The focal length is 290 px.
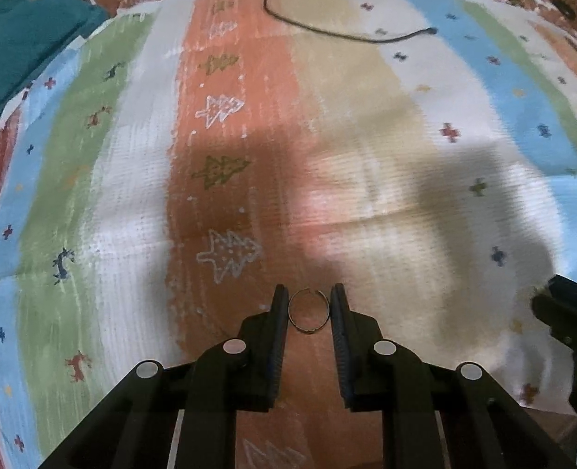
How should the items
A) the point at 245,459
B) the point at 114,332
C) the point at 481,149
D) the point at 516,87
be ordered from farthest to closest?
the point at 516,87
the point at 481,149
the point at 114,332
the point at 245,459

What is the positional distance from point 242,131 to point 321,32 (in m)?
0.165

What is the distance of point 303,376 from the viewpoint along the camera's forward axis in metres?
0.151

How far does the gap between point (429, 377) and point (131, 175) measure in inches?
9.07

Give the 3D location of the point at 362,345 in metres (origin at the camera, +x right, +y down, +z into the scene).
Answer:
(0.021, 0.033, 0.079)

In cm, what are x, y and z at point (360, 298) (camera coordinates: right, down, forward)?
(4.4, 4.0, 16.8)

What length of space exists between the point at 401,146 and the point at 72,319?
28.8 centimetres

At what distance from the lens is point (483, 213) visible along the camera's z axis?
179mm

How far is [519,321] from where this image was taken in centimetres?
15.1

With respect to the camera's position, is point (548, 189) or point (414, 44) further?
point (414, 44)

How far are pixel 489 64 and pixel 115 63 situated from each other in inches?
18.48

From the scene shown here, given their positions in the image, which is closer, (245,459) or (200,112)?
(245,459)

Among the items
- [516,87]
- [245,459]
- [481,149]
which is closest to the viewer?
[245,459]

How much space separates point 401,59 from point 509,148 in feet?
0.468

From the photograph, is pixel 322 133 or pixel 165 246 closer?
pixel 165 246

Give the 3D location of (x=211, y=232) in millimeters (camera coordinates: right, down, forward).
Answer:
(-51, -1, 184)

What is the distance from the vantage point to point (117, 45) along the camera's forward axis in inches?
10.96

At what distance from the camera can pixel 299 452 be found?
0.131m

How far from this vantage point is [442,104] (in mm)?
214

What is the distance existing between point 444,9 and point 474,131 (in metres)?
0.281

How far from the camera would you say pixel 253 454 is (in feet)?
0.424

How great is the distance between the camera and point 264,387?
0.069m

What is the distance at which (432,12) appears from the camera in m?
0.282
